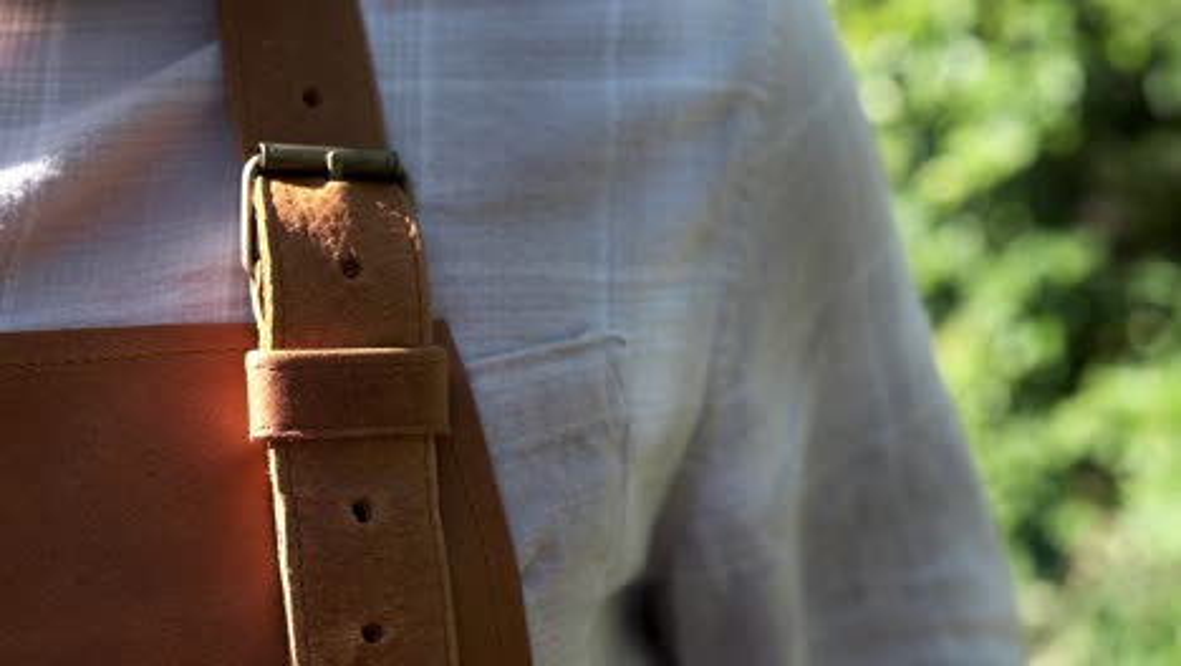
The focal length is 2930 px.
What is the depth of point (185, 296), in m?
0.796
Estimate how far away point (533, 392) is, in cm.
83.7
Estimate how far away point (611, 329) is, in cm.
86.0
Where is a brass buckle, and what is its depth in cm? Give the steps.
Position in the image: (311, 167)
Opposite edges: (243, 200), (394, 152)
Size in pixels = √((394 - 243)² + (200 - 152)²) = 158 px
True size ≈ 4.3 cm
Distance = focal length · true size / size in pixels = 2930 · 4.3 / 158 = 79.7 cm
